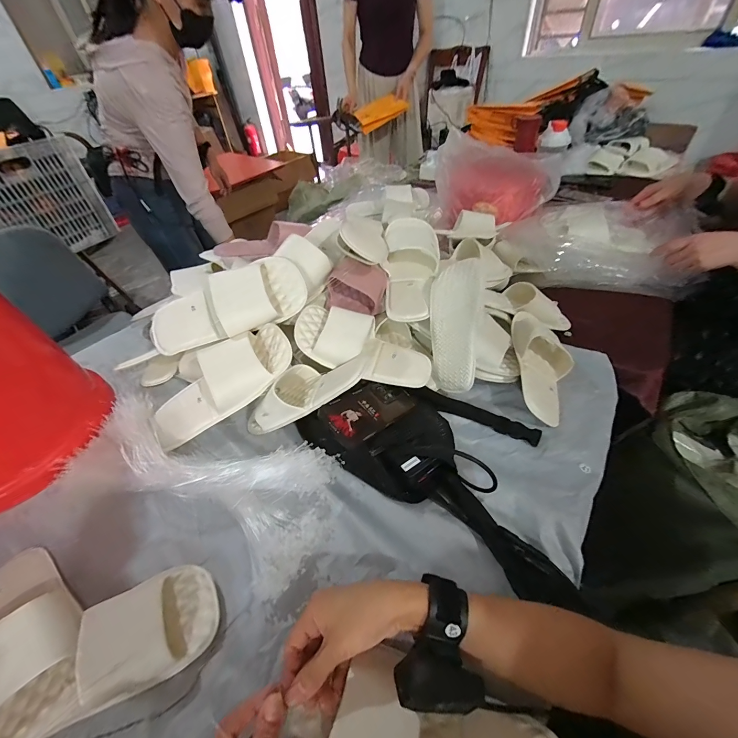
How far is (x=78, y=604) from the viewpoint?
0.379 metres

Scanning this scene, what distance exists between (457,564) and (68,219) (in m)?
2.004

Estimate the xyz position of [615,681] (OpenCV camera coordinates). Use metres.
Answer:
(0.210, 0.267, 0.286)

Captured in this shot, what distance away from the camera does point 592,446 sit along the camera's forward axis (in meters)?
0.493

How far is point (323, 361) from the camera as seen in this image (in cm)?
54.1

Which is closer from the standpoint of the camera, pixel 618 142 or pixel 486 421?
pixel 486 421

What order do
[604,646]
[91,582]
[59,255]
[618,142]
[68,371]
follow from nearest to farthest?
1. [604,646]
2. [91,582]
3. [68,371]
4. [59,255]
5. [618,142]

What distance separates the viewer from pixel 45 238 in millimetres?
1040

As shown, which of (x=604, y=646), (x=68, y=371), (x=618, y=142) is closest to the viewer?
(x=604, y=646)

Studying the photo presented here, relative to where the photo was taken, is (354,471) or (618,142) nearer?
(354,471)

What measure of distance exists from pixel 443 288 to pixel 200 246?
43.88 inches

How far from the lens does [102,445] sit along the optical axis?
20.91 inches

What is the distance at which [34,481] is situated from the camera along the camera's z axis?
0.480 metres

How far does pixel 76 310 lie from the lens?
1141mm

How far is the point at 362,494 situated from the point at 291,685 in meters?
0.207

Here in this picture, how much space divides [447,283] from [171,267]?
3.765ft

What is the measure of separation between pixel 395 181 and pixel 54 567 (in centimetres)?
140.0

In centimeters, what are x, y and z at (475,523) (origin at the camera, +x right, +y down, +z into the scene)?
(13.2, 19.1, 41.4)

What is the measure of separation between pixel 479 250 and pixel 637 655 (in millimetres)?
636

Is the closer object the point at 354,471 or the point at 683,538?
the point at 354,471

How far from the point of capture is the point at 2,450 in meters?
0.457

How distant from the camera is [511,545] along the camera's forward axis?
0.392 meters

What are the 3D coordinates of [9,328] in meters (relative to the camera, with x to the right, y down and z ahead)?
(-0.506, -0.057, 0.470)
